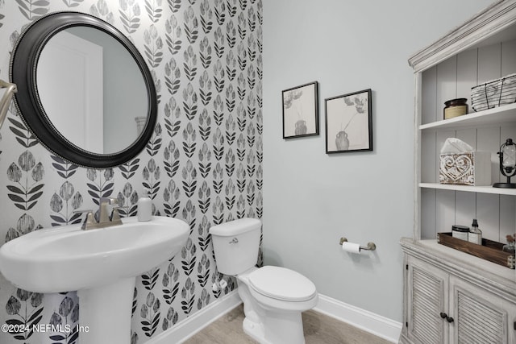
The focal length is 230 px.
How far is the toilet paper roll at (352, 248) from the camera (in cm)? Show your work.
Endpoints: (341, 245), (360, 249)
Actual size ≈ 13.3 cm
Size in the image = √((360 - 341)² + (249 - 245)²) = 19 px
Distance = focal length · actual size / size in the image = 230 · 13.3 / 19 = 161.0 cm
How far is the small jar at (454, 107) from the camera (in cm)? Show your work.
Endpoints: (443, 109), (468, 109)
Actual size ≈ 13.4 cm
Size in the image = 468 - 443 = 25 px
Distance = focal length · actual size / size in the image = 230 · 13.4 / 25 = 123.3 cm
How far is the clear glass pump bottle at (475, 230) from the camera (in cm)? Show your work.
Endpoints: (475, 218), (474, 243)
Actual size ≈ 12.7 cm
Size in the image = √((475 - 474)² + (243 - 218)²) = 25 px
Distance = focal length · actual size / size in the image = 230 · 12.7 / 25 = 116.8 cm
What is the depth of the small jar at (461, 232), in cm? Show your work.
Endpoints: (451, 230), (468, 233)
Actual size ≈ 9.0 cm
Size in the image = √((468 - 451)² + (233 - 230)²) = 17 px
Distance = focal length · actual size / size in the image = 230 · 9.0 / 17 = 121.8 cm
